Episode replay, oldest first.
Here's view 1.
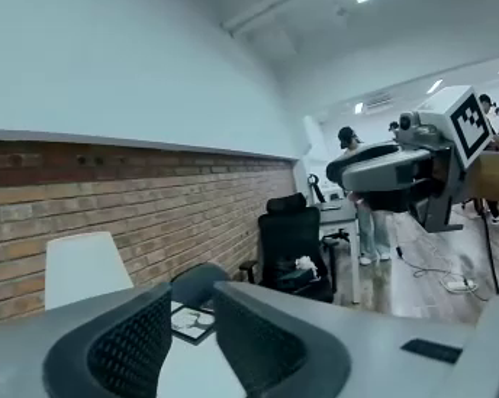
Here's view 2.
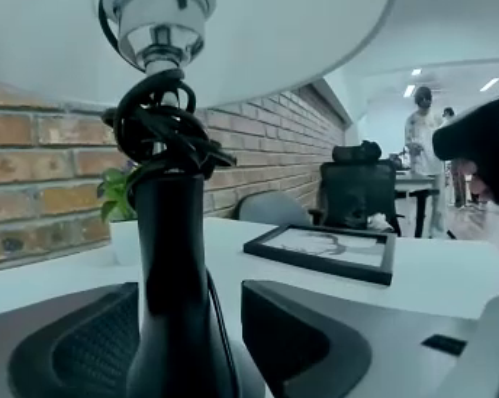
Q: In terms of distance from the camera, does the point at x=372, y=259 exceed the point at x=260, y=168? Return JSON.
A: {"result": false}
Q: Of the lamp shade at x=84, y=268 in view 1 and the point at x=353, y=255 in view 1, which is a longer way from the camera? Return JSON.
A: {"result": "point at x=353, y=255 in view 1"}
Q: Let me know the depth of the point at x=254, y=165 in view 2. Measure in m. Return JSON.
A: {"result_m": 0.8}
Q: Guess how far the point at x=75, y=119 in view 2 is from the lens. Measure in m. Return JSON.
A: {"result_m": 0.3}
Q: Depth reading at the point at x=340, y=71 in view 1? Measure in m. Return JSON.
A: {"result_m": 3.1}
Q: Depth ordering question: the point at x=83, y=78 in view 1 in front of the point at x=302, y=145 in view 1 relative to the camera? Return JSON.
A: {"result": true}
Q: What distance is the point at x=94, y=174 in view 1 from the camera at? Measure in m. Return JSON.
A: {"result_m": 0.7}
